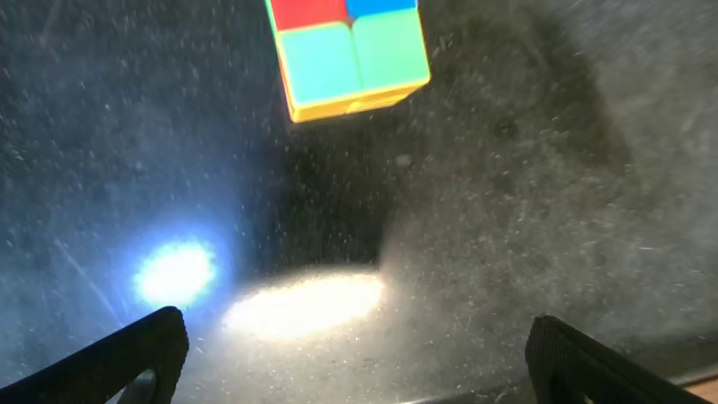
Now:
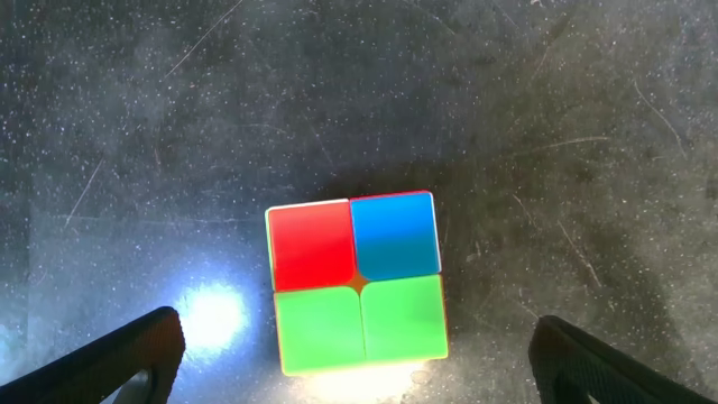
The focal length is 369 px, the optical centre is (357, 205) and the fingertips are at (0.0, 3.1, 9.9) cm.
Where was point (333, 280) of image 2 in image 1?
[327, 17]
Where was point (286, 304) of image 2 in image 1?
[290, 42]
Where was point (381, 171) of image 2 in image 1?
out of view
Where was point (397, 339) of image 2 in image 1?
[386, 67]
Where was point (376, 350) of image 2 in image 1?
[370, 78]
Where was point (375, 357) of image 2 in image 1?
[369, 85]
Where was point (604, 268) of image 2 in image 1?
[546, 54]
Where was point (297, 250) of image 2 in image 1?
out of view
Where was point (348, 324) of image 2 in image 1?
[344, 56]
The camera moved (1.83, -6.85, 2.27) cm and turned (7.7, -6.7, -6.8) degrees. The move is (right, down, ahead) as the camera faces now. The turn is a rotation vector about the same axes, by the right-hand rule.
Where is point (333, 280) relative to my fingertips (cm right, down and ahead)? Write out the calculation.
Same point in image 1: (327, 17)
Lens distortion: small
Without the rotation = (327, 17) rotated by (-7.7, 6.7, 6.8) degrees = (389, 76)
Disparity in y = 76 - 280 = -204 px
Pixels from centre = 76 - 205 = -129 px
Depth = (focal length * move down - pixels from centre * move ahead) / disparity = (369 * (-6.85) - (-129) * 2.27) / (-204) = (-2527.65 - (-292.83)) / (-204) = -2234.82 / (-204) = 11.0 cm
Right of the camera = (x - centre x) * depth / focal length = (333 - 357) * 11.0 / 369 = -0.7 cm
Down from the camera = (y - centre y) * depth / focal length = (280 - 205) * 11.0 / 369 = 2.2 cm
From the fingertips = (right, down, depth) - fingertips = (-0.7, 2.2, 11.0) - (0.0, 3.1, 9.9) = (-0.7, -0.9, 1.1) cm
Between the fingers? maybe
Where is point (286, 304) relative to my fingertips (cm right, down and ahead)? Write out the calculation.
Same point in image 1: (290, 42)
Lens distortion: small
Without the rotation = (290, 42) rotated by (-7.7, 6.7, 6.8) degrees = (352, 96)
Disparity in y = 96 - 304 = -208 px
Pixels from centre = 96 - 205 = -109 px
Depth = (focal length * move down - pixels from centre * move ahead) / disparity = (369 * (-6.85) - (-109) * 2.27) / (-208) = (-2527.65 - (-247.43)) / (-208) = -2280.22 / (-208) = 11.0 cm
Right of the camera = (x - centre x) * depth / focal length = (286 - 357) * 11.0 / 369 = -2.1 cm
Down from the camera = (y - centre y) * depth / focal length = (304 - 205) * 11.0 / 369 = 3.0 cm
From the fingertips = (right, down, depth) - fingertips = (-2.1, 3.0, 11.0) - (0.0, 3.1, 9.9) = (-2.1, -0.1, 1.1) cm
Between the fingers? maybe
